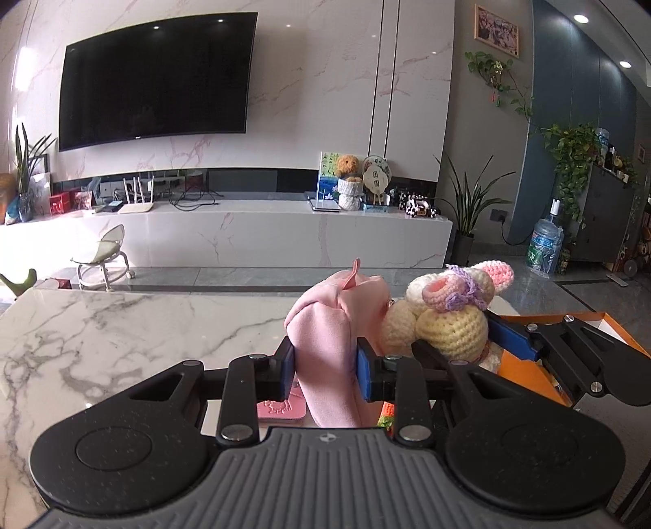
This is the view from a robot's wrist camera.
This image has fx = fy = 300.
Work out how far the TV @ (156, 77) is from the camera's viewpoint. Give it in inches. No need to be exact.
The TV @ (156, 77) sits about 45 in away.
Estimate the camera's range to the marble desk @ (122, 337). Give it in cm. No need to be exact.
Close to 40 cm.
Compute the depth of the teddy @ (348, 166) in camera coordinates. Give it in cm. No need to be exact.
It's roughly 156 cm from the lens.
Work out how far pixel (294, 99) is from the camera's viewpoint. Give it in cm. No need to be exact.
Roughly 145 cm.
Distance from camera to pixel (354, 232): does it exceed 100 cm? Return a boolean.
True
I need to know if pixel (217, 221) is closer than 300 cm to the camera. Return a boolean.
True
